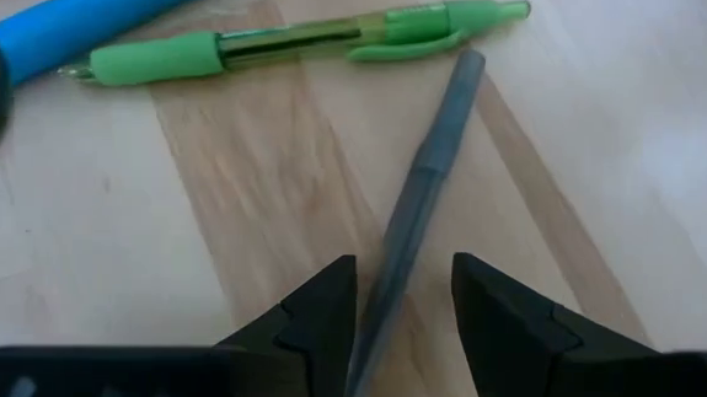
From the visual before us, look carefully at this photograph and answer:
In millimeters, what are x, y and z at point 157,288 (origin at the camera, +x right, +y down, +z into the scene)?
(-53, 24, 109)

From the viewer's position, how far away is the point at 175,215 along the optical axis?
114 millimetres

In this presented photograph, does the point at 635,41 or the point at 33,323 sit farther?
the point at 635,41

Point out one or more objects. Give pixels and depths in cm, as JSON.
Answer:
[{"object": "green pen", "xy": [293, 47], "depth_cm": 12.2}, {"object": "grey pen", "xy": [423, 189], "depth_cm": 11.7}]

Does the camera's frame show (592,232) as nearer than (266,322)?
No

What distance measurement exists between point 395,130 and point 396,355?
6.5 centimetres

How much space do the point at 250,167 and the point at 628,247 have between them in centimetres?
11.7

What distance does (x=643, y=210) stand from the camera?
0.120 meters

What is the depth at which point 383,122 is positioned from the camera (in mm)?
123

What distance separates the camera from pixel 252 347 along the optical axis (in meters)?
0.060

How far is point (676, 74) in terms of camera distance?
0.131 meters

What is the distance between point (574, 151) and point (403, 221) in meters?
0.060

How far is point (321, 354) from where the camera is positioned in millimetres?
65

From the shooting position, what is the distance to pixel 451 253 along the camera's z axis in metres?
0.114

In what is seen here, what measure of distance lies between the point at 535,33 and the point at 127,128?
133 millimetres

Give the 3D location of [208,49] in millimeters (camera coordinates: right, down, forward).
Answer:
(-42, -43, 116)

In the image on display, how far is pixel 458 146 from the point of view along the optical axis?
120 millimetres
